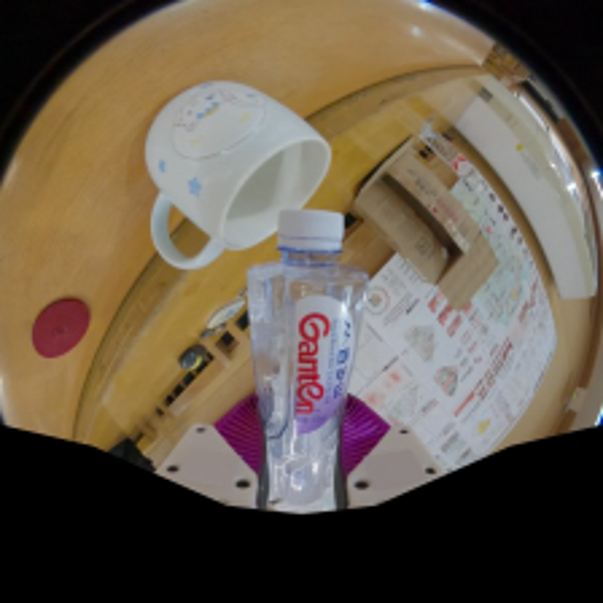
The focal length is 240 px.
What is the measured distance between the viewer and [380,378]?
0.694 m

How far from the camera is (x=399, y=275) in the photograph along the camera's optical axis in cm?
68.1

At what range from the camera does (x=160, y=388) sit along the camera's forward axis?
1.652ft

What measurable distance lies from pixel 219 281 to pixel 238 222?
0.185 m

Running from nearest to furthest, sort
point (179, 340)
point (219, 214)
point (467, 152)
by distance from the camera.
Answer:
point (219, 214)
point (179, 340)
point (467, 152)

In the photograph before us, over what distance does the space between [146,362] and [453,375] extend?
899 millimetres

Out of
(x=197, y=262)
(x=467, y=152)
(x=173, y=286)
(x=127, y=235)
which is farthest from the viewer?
(x=467, y=152)

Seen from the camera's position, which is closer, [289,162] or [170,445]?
[289,162]

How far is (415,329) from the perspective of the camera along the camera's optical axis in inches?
27.01

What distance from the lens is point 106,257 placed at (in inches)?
5.71

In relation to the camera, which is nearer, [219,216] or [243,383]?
[219,216]

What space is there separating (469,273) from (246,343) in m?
0.670

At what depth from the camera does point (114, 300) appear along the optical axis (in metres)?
0.193

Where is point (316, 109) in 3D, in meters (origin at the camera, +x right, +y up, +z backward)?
(0.016, 0.211, -0.194)

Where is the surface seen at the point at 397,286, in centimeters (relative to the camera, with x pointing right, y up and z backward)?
(29.2, 4.3, -68.2)

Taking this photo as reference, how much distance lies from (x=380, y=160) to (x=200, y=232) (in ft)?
1.322

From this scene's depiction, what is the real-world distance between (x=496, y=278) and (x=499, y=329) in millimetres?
207

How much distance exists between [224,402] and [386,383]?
1.764 feet

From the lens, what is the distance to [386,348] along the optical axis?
0.690 metres

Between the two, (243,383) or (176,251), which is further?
(243,383)

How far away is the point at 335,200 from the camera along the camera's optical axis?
0.429 meters

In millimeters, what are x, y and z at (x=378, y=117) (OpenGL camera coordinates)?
(94, 226, -210)

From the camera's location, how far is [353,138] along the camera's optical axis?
230 millimetres
